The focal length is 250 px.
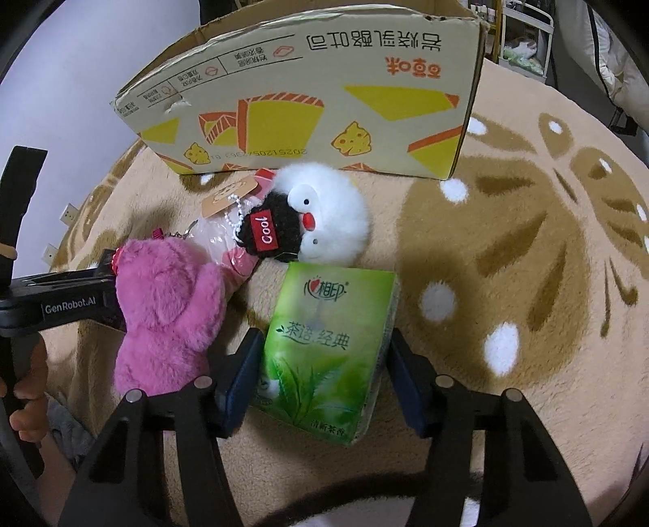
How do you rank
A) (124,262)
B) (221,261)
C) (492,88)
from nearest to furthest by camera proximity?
(124,262)
(221,261)
(492,88)

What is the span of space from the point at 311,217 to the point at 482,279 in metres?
0.10

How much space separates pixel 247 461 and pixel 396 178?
0.20 metres

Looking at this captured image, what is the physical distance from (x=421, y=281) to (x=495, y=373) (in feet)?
0.22

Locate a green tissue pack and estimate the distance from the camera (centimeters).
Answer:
(325, 345), 9.4 centimeters

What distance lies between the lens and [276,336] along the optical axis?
0.10 m

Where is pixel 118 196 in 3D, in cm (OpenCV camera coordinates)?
(-26.9, -9.4, 23.4)

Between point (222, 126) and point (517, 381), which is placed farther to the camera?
point (222, 126)

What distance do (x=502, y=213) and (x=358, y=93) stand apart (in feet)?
0.37

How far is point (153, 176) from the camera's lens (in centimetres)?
22.2

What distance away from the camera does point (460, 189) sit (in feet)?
0.46

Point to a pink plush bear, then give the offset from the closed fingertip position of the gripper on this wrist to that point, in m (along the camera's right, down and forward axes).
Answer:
(166, 320), offset (-0.076, -0.012, -0.029)

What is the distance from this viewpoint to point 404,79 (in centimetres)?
8.6

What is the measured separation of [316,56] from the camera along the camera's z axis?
83 millimetres

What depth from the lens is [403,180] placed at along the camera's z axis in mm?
153

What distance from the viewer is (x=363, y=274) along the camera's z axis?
3.99 inches

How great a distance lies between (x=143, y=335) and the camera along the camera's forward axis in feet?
0.31

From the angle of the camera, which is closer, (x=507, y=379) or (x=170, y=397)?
(x=170, y=397)

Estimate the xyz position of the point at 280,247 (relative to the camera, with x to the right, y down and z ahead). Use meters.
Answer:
(-0.020, -0.010, 0.115)

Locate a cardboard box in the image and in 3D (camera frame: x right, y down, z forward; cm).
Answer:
(325, 93), at (0.0, -8.9, 10.5)
